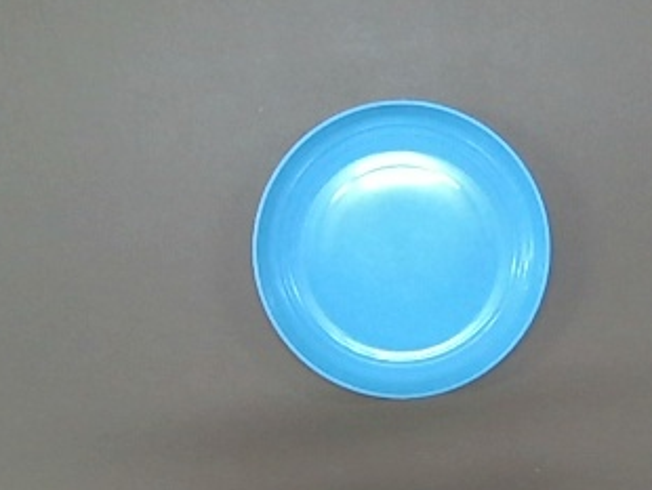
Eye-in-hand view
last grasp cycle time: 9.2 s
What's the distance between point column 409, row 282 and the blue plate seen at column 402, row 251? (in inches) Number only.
0.9
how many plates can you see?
just one
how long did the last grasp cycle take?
The last grasp cycle took 9.2 s.
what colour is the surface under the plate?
greyish brown
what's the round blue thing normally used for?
serving or eating food
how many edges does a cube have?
A cube has 12 edges.
